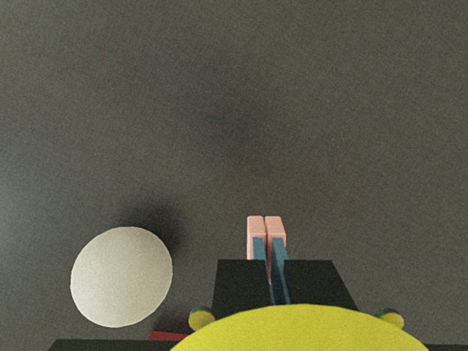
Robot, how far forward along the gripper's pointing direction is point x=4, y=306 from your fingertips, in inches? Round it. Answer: 4
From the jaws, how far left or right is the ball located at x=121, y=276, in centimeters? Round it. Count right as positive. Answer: -8
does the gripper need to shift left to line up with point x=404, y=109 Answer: no
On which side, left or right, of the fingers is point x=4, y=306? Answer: left
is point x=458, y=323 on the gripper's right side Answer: yes
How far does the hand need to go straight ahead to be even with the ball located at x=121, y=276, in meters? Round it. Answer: 0.03
